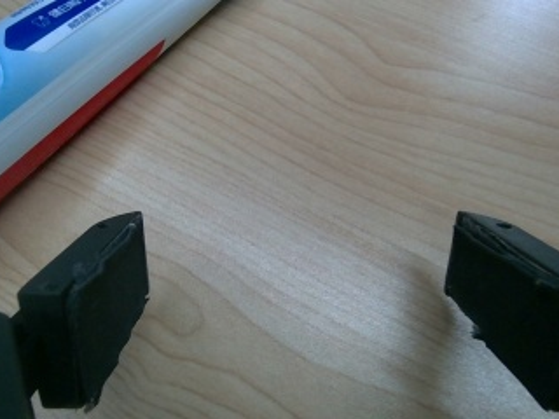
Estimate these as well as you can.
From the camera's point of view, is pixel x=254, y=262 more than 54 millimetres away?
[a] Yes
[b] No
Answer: [a]
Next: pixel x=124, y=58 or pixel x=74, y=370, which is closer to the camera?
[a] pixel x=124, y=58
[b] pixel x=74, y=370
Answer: [b]
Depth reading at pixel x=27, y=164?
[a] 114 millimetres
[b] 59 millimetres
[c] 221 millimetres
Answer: [a]
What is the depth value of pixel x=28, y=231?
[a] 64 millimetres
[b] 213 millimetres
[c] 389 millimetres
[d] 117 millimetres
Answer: [d]
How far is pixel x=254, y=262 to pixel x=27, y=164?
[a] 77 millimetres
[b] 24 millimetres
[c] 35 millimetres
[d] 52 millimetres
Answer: [a]
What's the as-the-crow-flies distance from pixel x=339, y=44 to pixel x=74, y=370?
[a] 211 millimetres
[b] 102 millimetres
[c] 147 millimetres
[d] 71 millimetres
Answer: [c]
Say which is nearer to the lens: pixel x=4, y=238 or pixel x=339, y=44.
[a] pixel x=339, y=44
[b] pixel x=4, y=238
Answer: [b]
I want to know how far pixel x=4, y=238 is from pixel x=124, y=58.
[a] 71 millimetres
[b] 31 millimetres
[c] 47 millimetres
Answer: [a]
